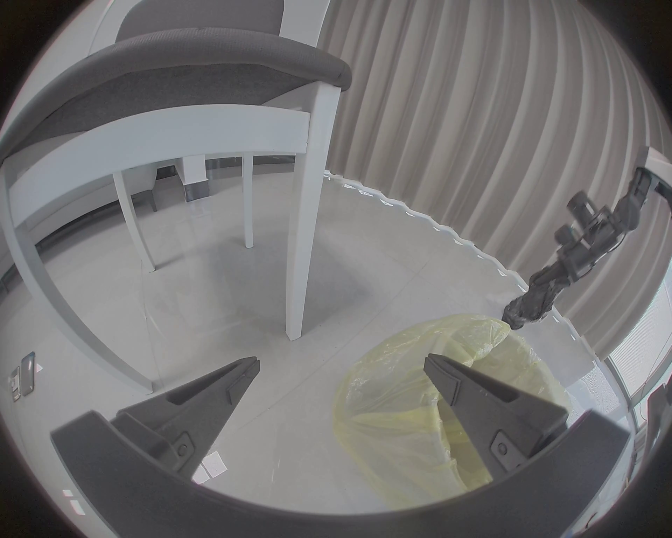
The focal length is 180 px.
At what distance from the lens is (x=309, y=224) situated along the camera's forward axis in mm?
222

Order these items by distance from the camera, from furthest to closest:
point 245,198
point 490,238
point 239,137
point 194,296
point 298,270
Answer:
point 490,238, point 245,198, point 194,296, point 298,270, point 239,137

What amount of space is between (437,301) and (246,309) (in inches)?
23.61

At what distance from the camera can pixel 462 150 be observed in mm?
888

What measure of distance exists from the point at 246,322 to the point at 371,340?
304 mm

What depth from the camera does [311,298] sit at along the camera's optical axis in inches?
19.12

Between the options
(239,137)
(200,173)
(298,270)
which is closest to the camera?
(239,137)

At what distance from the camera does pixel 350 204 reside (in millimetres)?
1124

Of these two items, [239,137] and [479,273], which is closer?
[239,137]

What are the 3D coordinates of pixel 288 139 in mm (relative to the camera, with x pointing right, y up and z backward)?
(-43, 119, -141)

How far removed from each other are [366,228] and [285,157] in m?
1.551

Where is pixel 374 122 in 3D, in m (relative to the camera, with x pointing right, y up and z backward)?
(0.311, 1.208, -1.201)

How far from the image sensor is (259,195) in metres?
0.976

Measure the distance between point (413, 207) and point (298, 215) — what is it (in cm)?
127.6

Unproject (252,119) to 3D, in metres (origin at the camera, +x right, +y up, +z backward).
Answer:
(-0.067, 0.121, -0.111)

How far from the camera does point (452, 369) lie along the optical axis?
0.067 meters

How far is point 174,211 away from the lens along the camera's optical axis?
685mm

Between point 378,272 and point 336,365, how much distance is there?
1.213 feet

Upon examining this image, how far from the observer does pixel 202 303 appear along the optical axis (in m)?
0.392

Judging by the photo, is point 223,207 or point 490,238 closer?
point 223,207

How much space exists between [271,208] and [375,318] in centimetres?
73.3

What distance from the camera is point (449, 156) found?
972 millimetres

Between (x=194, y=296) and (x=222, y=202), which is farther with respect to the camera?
(x=222, y=202)
